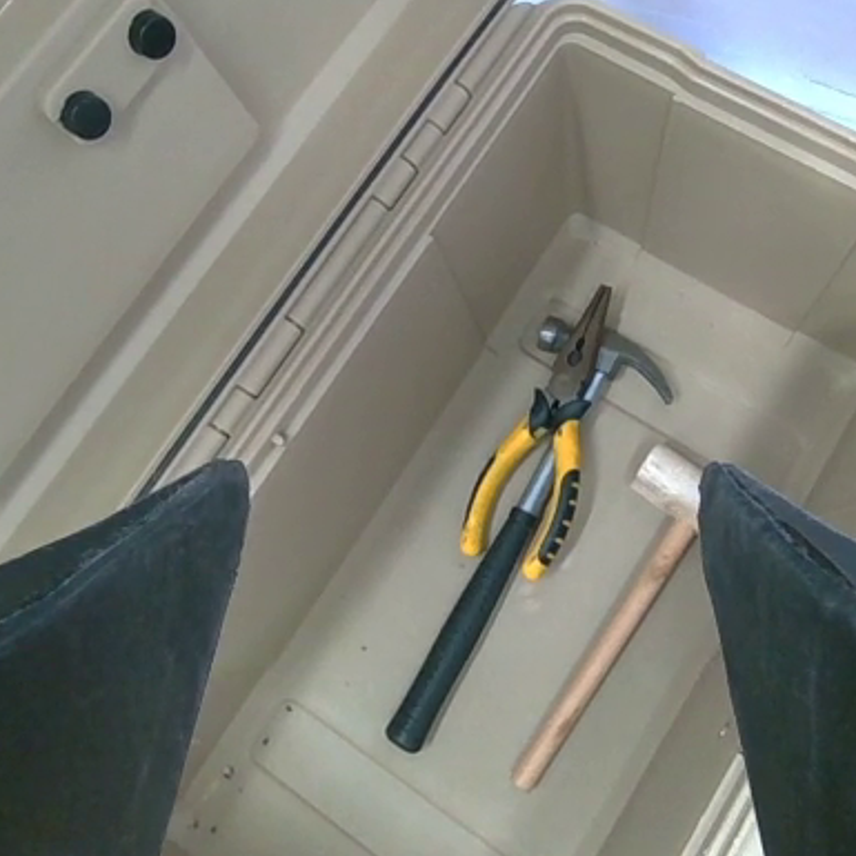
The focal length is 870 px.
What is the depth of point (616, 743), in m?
0.44
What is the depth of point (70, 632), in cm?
9.1
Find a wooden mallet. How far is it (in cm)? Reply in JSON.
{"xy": [670, 479], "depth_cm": 44.8}
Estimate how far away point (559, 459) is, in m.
0.46
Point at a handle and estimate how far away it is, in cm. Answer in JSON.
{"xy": [476, 605], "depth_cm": 45.0}
